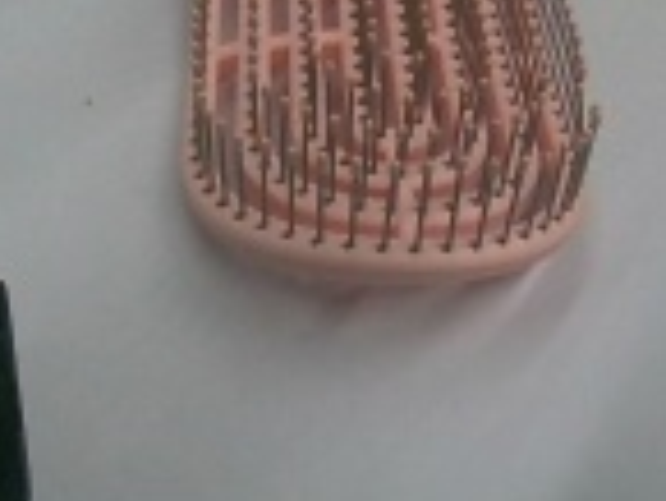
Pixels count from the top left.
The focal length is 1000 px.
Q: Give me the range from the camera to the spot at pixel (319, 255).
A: 0.164 metres.
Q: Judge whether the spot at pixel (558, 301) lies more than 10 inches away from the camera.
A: No.
